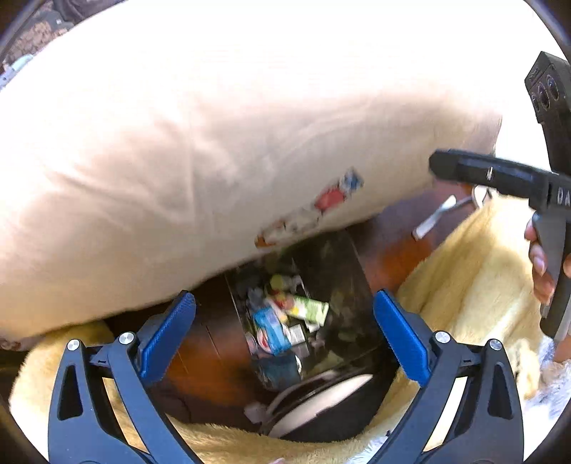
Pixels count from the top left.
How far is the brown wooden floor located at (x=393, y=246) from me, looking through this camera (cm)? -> 60.0 cm
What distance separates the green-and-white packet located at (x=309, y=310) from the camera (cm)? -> 43.6 cm
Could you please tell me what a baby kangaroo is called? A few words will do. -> A joey
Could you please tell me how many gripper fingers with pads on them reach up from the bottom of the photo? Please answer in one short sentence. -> There are two gripper fingers reaching up from the bottom.
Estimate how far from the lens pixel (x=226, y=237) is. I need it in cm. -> 16.5 cm
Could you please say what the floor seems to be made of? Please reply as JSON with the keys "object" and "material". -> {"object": "floor", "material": "wood"}
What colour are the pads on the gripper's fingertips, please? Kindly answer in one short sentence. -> The pads on the gripper's fingertips are blue.
